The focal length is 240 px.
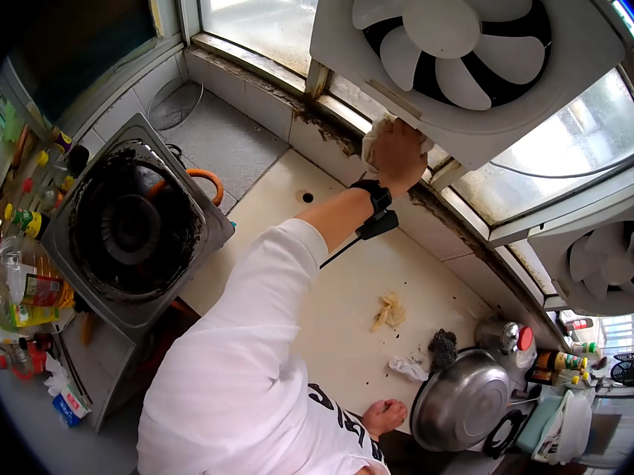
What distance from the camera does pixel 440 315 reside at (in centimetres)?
55.0

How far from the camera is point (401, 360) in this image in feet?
1.622

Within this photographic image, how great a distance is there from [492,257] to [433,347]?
0.266 meters

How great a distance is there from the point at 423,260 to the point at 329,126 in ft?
1.293

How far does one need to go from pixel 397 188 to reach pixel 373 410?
0.498 metres

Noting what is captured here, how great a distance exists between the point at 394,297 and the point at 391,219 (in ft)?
0.746

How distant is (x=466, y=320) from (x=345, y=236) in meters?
0.501

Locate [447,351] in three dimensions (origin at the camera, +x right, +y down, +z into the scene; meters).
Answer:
(0.321, 0.287, 0.493)

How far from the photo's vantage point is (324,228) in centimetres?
32.0

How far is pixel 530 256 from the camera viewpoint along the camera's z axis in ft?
1.369

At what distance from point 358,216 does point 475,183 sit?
10.62 inches

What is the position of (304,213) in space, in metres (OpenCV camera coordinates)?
(-0.016, -0.031, 0.311)

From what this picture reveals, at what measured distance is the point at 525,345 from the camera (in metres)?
0.449

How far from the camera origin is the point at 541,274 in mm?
432

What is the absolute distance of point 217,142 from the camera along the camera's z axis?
1.833 ft

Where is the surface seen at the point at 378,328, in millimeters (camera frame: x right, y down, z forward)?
(140, 211, 521)

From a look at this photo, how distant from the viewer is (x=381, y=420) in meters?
0.429

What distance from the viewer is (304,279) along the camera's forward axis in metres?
0.259

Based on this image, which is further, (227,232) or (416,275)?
(416,275)
